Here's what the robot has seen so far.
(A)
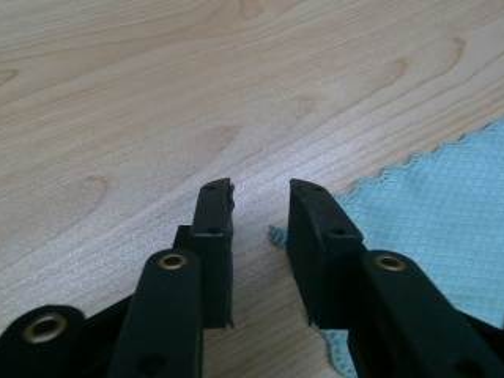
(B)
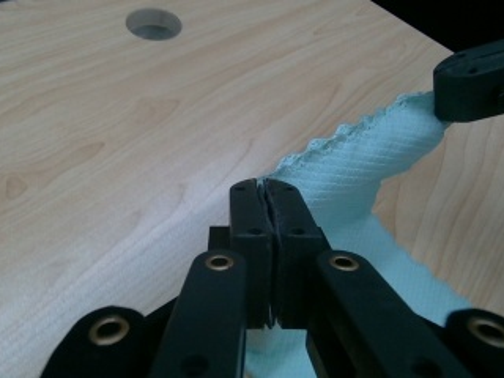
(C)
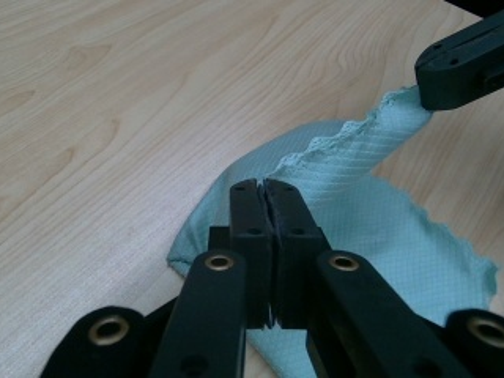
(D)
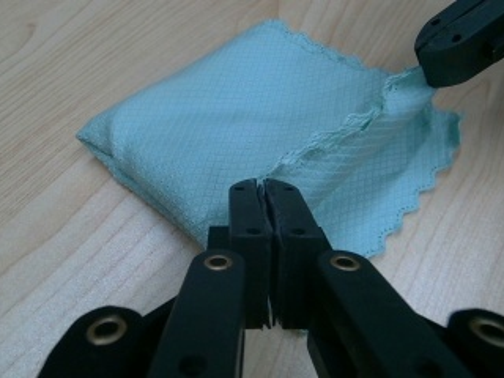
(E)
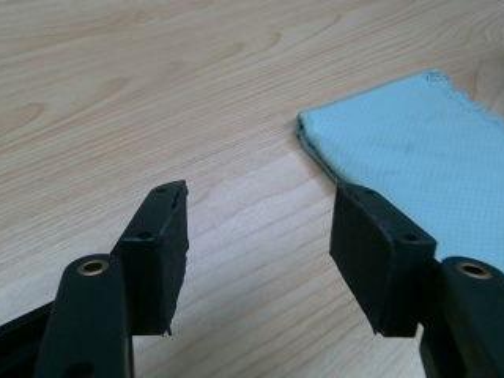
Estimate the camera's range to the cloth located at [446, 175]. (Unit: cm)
19.5

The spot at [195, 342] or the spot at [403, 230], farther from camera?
spot at [195, 342]

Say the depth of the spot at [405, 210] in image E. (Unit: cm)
17.5

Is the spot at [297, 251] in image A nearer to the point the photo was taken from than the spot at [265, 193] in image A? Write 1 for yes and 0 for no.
1

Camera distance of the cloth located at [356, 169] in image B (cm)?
13.5

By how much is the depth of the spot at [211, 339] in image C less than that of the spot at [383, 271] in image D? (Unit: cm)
8.0

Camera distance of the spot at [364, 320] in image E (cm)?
14.2

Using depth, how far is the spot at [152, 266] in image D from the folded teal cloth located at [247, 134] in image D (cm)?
6.5

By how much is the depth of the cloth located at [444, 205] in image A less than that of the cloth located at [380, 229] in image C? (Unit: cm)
6.7

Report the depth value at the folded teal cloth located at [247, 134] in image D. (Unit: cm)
14.1

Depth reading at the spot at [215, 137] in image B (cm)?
24.5

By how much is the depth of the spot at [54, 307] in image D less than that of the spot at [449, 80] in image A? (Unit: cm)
3.7

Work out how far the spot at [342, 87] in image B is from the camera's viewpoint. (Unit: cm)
30.9

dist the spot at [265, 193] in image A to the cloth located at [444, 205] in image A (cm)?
6.4

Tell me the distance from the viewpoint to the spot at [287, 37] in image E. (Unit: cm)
25.2

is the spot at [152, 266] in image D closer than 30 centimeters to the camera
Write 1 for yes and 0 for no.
1

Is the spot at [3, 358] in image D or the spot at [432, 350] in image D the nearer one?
spot at [432, 350] in image D

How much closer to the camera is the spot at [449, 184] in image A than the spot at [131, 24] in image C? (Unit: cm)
13.9

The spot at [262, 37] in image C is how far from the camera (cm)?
28.5

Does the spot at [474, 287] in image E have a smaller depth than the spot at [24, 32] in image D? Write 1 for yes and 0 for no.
1

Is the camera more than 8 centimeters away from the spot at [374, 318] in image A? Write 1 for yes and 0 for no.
0

